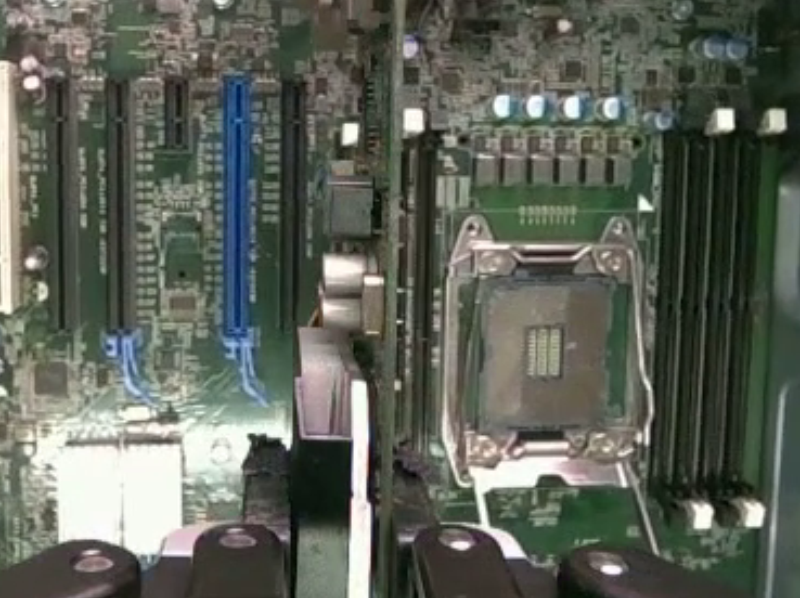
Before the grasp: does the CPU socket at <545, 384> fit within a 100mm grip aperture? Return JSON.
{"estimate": true}

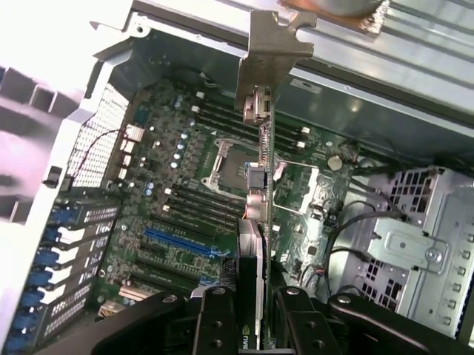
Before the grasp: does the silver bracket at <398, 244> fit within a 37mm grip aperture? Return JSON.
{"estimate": false}

